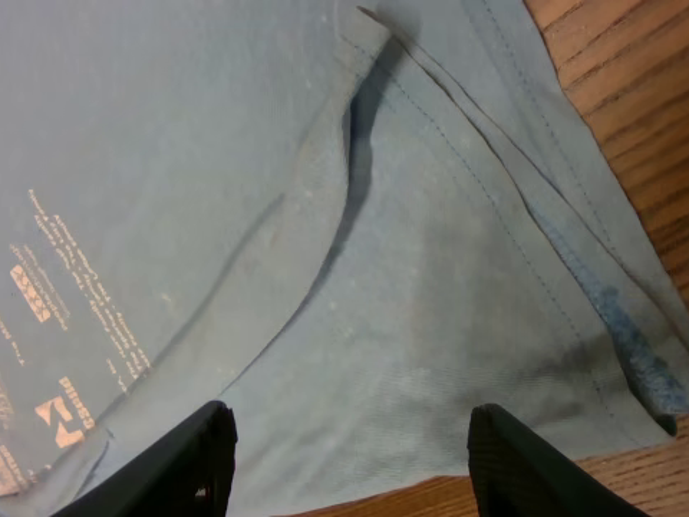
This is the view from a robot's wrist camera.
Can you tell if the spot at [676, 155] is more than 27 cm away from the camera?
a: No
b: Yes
a

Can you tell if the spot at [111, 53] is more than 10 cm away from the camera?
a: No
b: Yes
b

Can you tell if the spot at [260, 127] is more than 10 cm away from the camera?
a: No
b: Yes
b

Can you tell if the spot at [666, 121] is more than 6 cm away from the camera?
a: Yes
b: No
a

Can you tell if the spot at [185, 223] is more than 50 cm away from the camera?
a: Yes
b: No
b

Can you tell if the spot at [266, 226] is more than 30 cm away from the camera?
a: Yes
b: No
b

